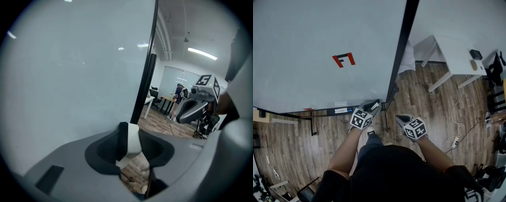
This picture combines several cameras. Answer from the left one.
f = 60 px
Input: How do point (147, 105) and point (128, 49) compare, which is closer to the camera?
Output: The closer one is point (128, 49).
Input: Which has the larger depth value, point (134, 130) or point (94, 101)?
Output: Point (134, 130), it's more distant.
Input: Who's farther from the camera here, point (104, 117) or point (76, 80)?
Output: That's point (104, 117).
